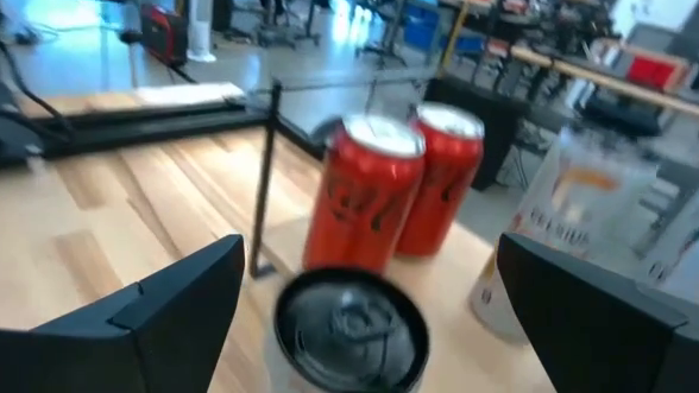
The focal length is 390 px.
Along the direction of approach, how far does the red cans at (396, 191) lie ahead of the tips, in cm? 12.7 centimeters.
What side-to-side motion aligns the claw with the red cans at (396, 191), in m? Right 0.025 meters.
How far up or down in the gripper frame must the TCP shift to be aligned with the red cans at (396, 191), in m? Down 0.035 meters.
